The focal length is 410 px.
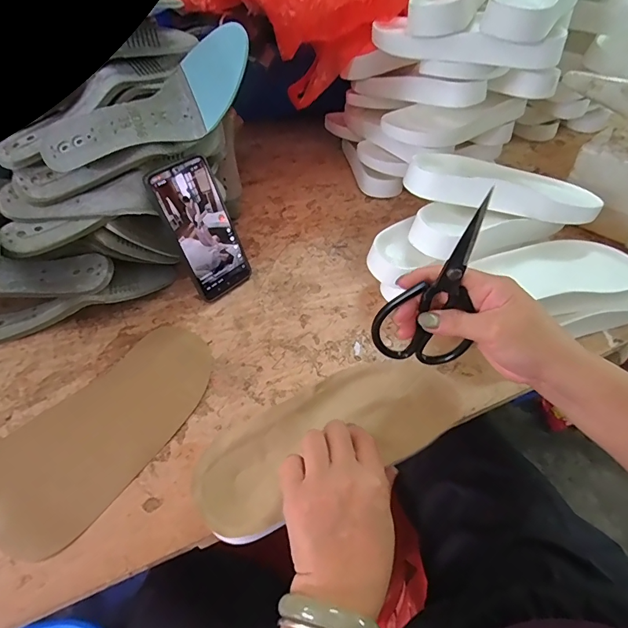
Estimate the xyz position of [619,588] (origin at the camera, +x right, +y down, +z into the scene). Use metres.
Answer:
(0.310, 0.278, 0.414)

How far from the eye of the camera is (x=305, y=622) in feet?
0.842

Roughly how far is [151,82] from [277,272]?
0.261 metres

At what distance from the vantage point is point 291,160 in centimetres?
74.9

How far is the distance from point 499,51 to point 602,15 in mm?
271

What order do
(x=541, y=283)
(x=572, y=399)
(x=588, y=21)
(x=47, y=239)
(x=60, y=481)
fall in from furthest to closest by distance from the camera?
1. (x=588, y=21)
2. (x=541, y=283)
3. (x=47, y=239)
4. (x=60, y=481)
5. (x=572, y=399)

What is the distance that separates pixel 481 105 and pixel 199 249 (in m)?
0.457

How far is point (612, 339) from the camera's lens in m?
0.476

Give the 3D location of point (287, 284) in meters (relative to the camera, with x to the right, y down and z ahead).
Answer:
(-0.035, -0.039, 0.541)

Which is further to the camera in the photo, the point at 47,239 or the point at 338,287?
the point at 338,287

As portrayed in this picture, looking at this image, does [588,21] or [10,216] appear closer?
[10,216]

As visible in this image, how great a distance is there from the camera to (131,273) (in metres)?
0.521

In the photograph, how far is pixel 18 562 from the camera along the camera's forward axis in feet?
1.078

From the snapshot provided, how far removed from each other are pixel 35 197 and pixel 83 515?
0.334 metres

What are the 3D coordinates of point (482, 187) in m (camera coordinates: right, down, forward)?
(0.199, -0.149, 0.483)

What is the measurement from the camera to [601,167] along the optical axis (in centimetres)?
54.9

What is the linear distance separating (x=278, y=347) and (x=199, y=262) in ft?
0.465

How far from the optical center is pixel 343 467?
304mm

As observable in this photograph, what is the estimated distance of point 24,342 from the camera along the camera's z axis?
0.476m

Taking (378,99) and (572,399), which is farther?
(378,99)

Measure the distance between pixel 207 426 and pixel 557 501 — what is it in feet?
1.418

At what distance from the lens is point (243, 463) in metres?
0.351

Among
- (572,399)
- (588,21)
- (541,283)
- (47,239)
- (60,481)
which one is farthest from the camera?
(588,21)
